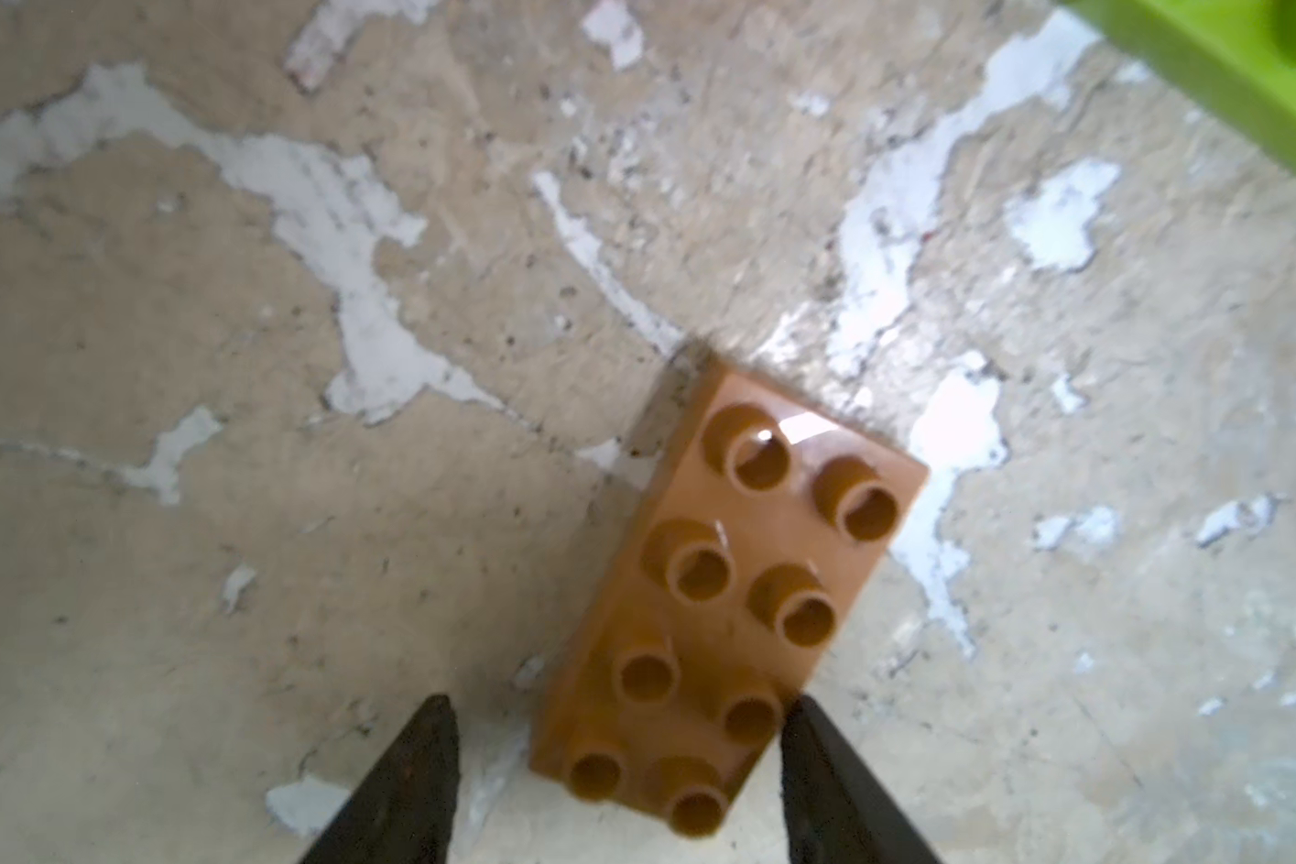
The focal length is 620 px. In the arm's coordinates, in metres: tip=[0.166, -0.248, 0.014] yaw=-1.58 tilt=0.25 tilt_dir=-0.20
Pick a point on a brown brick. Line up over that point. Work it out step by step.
Brown brick: at (724, 595)
Spot straight below the gripper: (625, 733)
Offset right in the image ≈ 0.013 m
Offset up in the image ≈ 0.026 m
Image right, in the arm's axes = (cos(yaw), sin(yaw)) = (cos(-1.58), sin(-1.58)) = (-0.009, -1.000)
Image up, in the arm's axes = (-sin(yaw), cos(yaw)) = (1.000, -0.009)
Move = offset right × image right + offset up × image up = 0.013 × (-0.009, -1.000) + 0.026 × (1.000, -0.009) = (0.026, -0.013) m
Target = tip + move = (0.166, -0.248) + (0.026, -0.013) = (0.192, -0.261) m
Distance to move = √(0.026² + (-0.013)²) = 0.029 m
Lined up before the move (within 0.02 m)? 0.029 ≥ 0.02, so no
